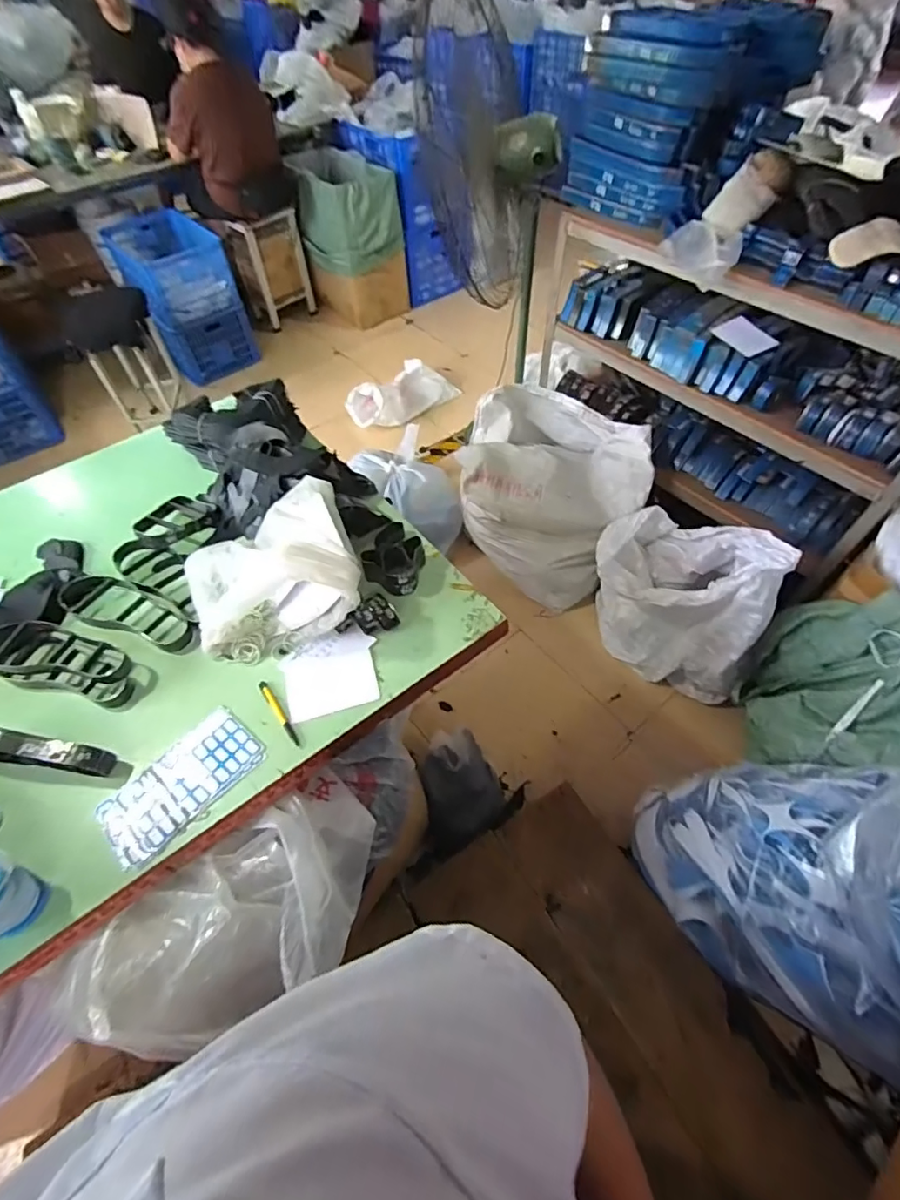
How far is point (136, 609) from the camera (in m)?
0.968
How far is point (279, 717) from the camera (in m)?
0.864
